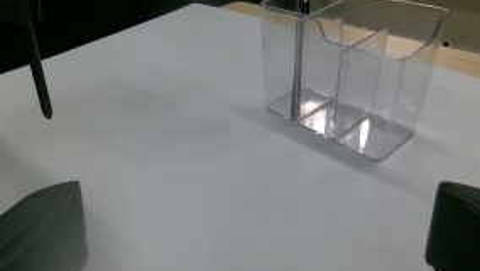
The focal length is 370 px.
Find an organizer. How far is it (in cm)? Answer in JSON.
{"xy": [350, 70], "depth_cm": 25.9}
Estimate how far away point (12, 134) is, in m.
0.38
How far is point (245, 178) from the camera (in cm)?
28.9
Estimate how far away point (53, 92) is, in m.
0.44
